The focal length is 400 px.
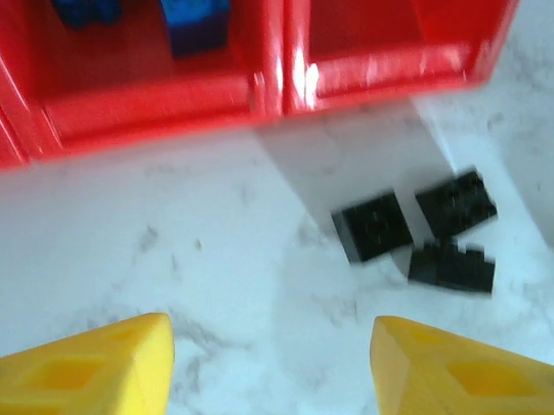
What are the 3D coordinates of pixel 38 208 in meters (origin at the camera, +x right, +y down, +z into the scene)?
(-0.124, 0.000, 0.204)

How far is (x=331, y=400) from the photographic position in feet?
0.707

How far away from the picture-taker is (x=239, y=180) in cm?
22.4

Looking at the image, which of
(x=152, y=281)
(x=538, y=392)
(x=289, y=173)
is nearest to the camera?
(x=538, y=392)

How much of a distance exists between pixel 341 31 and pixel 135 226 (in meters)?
0.168

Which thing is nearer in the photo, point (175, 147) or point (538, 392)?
point (538, 392)

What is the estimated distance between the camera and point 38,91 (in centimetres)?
16.9

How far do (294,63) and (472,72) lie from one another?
4.13 inches

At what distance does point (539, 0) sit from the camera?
0.279m

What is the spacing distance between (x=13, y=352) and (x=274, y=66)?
0.612 feet

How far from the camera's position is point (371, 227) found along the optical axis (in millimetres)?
210

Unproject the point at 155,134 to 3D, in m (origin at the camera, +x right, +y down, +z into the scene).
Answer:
(-0.058, -0.035, 0.189)

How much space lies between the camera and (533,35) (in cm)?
27.4

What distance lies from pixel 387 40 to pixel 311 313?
0.172 metres

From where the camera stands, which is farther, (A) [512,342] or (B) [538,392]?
(A) [512,342]

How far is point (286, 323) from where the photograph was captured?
8.55 inches

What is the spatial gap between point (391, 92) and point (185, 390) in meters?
0.189

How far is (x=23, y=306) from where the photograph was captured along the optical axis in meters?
0.196

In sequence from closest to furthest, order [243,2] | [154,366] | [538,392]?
[538,392] → [154,366] → [243,2]

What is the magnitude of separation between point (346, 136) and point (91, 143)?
0.139 metres

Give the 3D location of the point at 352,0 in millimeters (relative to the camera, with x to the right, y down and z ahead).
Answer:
(47, -129, 250)

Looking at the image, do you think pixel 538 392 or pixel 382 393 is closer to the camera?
pixel 538 392

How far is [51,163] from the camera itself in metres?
0.208
